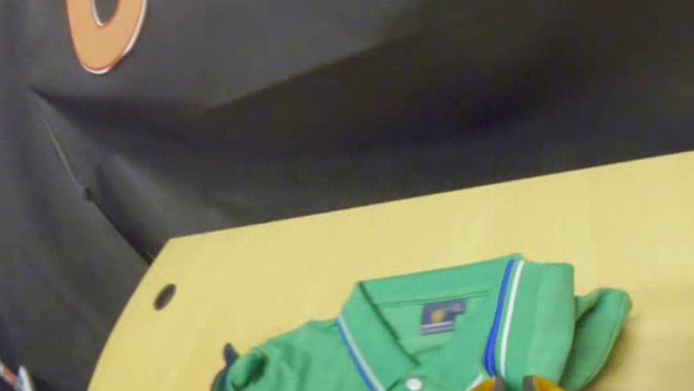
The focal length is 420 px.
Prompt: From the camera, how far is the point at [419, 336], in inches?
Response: ~10.7 in.

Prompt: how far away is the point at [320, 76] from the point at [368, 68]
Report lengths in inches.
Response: ~2.2 in.

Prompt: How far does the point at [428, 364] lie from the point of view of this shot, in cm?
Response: ~24.6 cm.

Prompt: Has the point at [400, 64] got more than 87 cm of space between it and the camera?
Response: No.

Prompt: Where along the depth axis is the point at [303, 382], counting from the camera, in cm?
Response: ~29.0 cm.

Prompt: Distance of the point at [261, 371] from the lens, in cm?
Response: ~32.3 cm.

